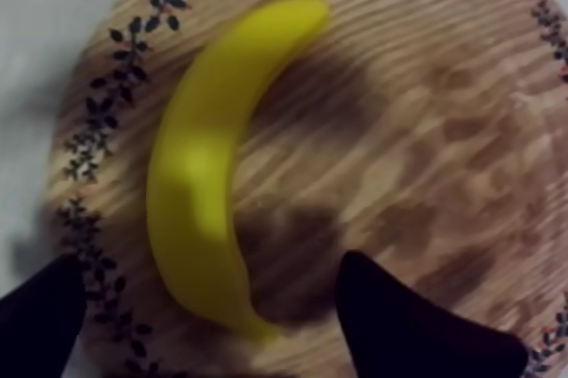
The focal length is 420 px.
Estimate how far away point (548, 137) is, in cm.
17.1
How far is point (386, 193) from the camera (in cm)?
17.7
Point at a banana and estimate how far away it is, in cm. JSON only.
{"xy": [233, 71], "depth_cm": 14.7}
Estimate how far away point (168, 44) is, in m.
0.176
